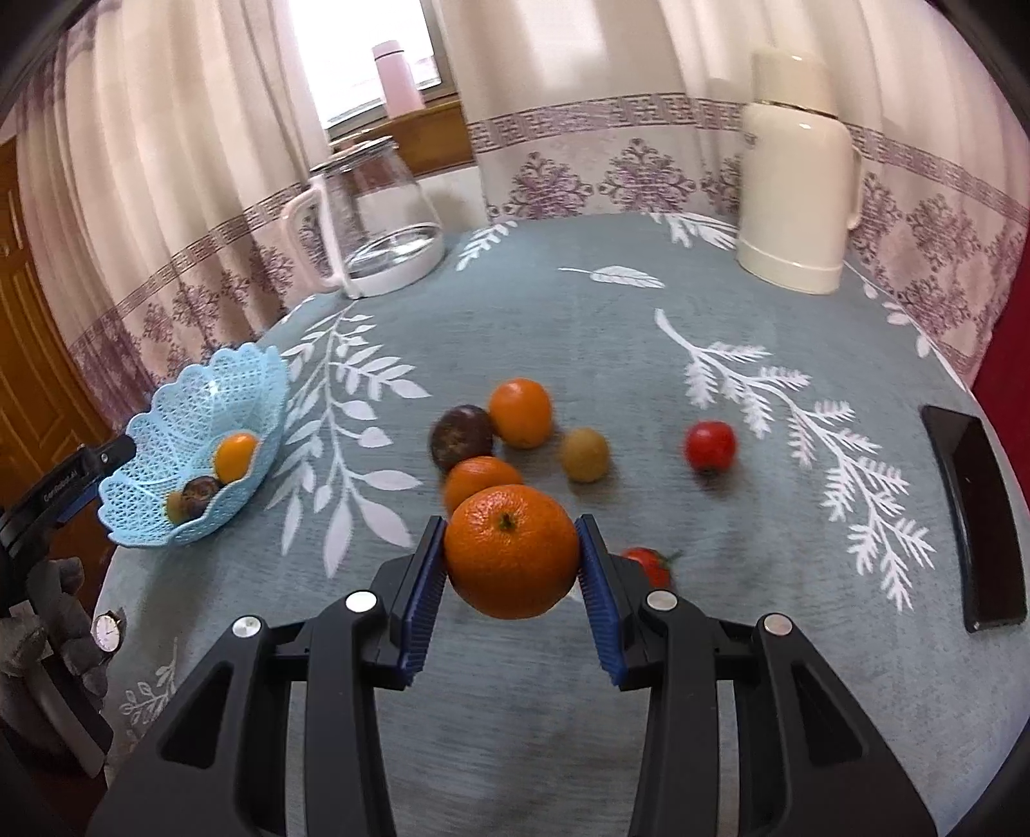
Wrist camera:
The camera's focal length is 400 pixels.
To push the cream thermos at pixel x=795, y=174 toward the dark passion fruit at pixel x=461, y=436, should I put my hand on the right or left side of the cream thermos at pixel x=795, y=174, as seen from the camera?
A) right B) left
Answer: A
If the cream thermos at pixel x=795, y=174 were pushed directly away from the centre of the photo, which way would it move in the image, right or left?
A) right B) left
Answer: A
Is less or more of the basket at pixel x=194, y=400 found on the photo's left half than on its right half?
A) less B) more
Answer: B
